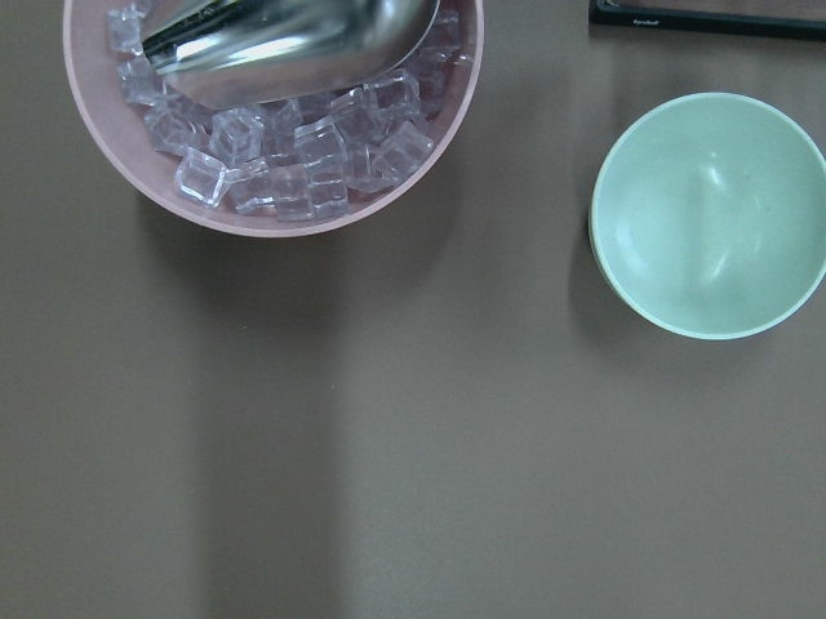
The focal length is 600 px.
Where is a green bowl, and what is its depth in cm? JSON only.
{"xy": [710, 203], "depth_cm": 37.7}
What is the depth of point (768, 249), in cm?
35.8
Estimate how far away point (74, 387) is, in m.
0.381
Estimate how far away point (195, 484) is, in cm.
38.2
